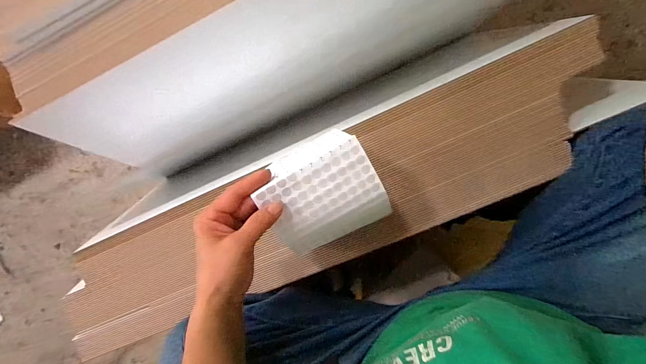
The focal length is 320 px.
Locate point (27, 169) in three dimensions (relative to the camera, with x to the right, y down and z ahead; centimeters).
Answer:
(-79.7, -3.2, 85.5)

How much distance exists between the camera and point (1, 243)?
91.2cm

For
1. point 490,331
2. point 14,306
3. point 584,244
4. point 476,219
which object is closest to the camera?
point 490,331

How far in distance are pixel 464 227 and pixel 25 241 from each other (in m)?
1.17

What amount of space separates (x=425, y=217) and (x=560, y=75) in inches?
9.21

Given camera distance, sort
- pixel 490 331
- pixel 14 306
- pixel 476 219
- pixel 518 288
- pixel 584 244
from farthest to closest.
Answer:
pixel 14 306 → pixel 476 219 → pixel 518 288 → pixel 584 244 → pixel 490 331

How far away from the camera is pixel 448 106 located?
16.29 inches

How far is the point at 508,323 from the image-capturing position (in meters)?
0.25

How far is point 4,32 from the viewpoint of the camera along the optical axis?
45.5 centimetres

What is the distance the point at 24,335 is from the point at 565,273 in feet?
4.51

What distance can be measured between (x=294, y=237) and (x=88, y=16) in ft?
1.43

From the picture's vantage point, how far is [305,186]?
0.33 m

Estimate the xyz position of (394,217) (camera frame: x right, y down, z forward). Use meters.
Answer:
(0.097, 0.048, 0.429)

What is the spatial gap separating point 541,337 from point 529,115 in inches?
10.84

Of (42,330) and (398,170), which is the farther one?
(42,330)

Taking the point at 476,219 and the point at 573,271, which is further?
the point at 476,219

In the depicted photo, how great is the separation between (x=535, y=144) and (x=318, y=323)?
1.186 feet

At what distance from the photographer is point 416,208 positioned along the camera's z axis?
424 mm

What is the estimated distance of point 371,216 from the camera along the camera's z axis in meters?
0.37

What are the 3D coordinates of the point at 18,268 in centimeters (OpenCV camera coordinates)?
(-89.2, 25.3, 92.9)

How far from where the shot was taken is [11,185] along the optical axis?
2.830ft

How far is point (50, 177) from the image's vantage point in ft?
2.83

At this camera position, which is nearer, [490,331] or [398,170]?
[490,331]
